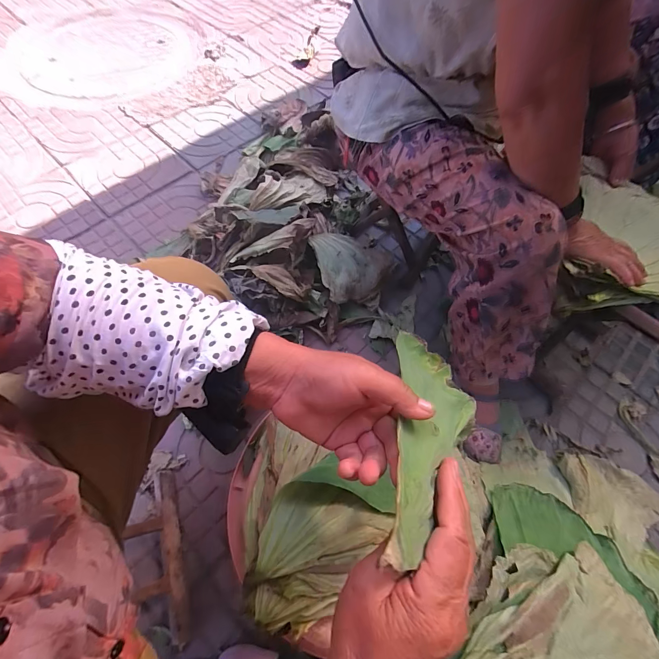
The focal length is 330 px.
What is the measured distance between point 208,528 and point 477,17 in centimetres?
94.1

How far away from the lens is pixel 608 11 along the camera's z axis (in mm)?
598

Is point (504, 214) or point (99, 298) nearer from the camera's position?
point (99, 298)

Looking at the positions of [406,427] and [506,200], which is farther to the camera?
[506,200]

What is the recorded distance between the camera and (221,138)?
1.206 m

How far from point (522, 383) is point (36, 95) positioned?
207.1 centimetres

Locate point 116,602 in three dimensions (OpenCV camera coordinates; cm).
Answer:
(-19.4, 24.8, 30.0)

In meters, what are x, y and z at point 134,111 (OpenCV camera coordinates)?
(-0.732, -0.815, 1.239)

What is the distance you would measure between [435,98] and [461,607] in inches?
25.79

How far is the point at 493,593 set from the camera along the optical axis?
50.3 cm

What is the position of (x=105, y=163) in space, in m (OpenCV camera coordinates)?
(-0.753, -0.559, 1.115)

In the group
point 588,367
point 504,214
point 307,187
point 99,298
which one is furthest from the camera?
point 307,187

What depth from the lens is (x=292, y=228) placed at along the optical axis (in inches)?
30.42

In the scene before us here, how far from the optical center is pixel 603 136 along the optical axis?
662mm

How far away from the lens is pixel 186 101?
4.266 feet

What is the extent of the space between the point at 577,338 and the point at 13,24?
8.801 feet

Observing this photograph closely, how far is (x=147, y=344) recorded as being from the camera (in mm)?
260

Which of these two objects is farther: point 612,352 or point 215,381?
point 612,352

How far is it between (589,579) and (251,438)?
25.27 inches

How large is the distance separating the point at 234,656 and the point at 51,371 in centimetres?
56.1

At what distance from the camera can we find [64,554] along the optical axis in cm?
26.0

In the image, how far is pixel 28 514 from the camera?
220mm

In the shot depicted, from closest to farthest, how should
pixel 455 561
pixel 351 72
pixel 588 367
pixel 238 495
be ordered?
pixel 455 561
pixel 351 72
pixel 238 495
pixel 588 367
